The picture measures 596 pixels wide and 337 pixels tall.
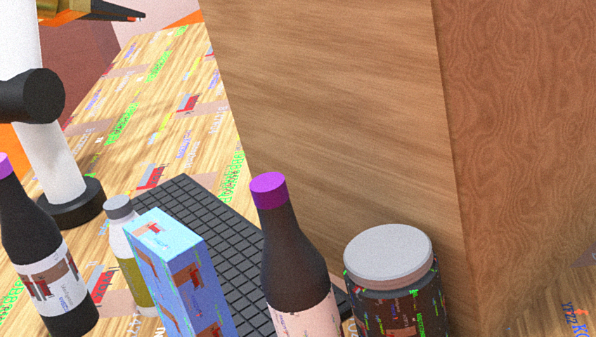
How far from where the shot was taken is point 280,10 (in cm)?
67.0

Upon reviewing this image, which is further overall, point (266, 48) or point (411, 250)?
point (266, 48)

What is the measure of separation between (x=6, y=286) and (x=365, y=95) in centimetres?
60.5

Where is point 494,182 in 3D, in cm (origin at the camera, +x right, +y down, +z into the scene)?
(17.0, 1.2, 63.6)

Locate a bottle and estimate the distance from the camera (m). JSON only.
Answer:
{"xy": [292, 267], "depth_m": 0.616}

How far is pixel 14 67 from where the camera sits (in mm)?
979

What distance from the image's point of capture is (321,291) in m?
0.633

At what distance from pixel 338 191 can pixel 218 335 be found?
0.614 ft

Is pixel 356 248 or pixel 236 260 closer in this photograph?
pixel 356 248

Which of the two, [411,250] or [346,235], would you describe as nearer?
[411,250]

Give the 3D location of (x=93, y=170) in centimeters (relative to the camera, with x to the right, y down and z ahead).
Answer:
(-34.0, 0.4, 121.9)

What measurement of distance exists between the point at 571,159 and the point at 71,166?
2.257 ft

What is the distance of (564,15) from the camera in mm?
640

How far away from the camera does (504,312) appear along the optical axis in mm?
705

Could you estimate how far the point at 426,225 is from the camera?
26.17 inches

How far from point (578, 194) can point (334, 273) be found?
278 mm

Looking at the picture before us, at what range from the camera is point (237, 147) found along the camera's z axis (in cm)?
117.3

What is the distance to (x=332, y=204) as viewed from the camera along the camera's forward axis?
2.528ft
